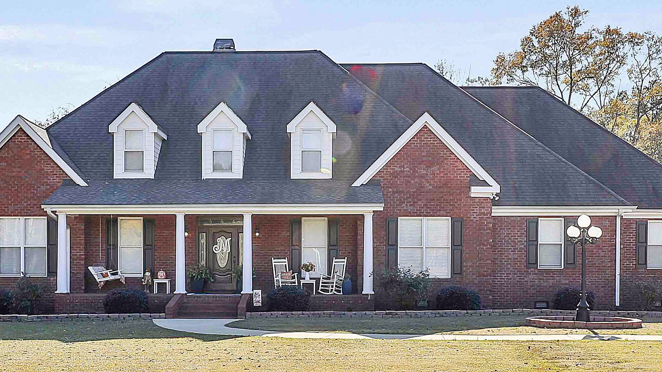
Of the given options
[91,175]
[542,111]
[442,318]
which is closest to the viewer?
[442,318]

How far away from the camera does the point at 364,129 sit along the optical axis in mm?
29227

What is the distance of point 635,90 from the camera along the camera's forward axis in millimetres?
51241

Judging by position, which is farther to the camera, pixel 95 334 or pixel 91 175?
pixel 91 175

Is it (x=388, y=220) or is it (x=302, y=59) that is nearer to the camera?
(x=388, y=220)

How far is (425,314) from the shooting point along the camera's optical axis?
79.2 ft

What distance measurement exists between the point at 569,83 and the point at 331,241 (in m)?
28.1

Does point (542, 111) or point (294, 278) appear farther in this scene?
point (542, 111)

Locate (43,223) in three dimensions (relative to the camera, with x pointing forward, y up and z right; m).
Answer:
(26.35, -1.14, -8.81)

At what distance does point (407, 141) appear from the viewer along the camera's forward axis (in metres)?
26.4

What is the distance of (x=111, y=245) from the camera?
1067 inches

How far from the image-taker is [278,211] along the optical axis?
25442mm

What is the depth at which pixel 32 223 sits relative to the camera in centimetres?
2634

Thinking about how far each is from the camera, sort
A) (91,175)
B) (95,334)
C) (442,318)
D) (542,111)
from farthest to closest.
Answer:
(542,111), (91,175), (442,318), (95,334)

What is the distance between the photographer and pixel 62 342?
17.2 metres

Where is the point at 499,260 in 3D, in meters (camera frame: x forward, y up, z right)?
(27.00, -2.31, 5.21)

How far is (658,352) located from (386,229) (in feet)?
38.1

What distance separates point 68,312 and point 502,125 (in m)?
15.9

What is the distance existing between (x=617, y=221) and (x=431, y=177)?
243 inches

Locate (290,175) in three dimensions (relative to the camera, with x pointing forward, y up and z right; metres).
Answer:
(27.64, 0.33, -1.31)

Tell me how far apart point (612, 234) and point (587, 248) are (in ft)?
2.96

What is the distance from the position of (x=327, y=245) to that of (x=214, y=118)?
5.42 m

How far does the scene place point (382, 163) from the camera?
26.5 m
